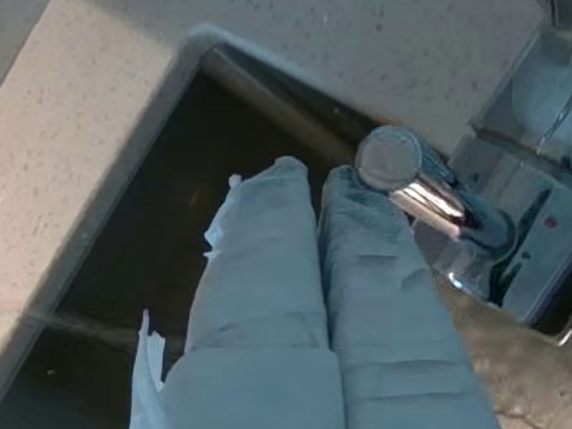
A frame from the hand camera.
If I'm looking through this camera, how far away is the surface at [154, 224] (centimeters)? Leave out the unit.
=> 46.6
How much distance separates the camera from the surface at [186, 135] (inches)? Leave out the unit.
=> 18.0
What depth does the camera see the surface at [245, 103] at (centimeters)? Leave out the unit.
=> 46.6
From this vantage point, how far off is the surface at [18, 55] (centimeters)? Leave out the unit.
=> 54.9
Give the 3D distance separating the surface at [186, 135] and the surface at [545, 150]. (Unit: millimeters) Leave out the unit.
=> 275
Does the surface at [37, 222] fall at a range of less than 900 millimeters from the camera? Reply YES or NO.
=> YES
